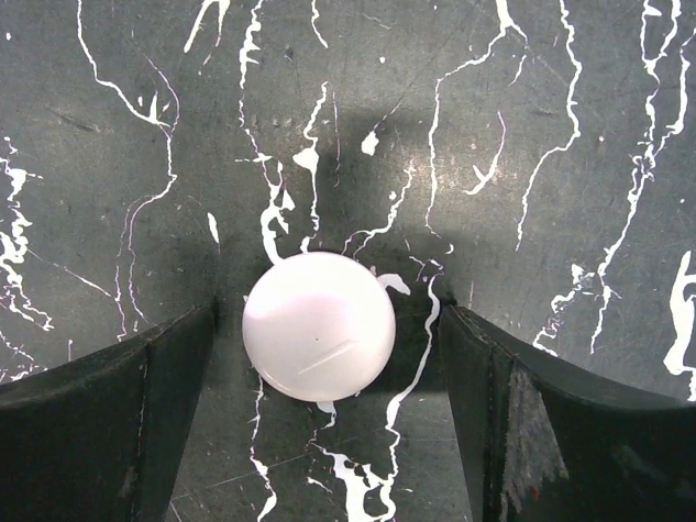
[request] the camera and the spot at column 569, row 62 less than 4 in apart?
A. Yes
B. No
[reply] B
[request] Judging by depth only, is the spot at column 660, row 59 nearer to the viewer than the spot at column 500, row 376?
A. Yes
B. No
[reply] B
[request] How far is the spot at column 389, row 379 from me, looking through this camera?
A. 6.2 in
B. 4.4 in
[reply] A
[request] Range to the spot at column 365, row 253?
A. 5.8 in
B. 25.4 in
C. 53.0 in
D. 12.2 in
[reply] A
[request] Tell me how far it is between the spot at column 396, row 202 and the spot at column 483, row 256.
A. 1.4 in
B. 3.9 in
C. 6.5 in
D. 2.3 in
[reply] A
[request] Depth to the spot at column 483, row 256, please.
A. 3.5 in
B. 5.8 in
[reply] B
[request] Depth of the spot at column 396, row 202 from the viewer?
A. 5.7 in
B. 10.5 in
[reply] A
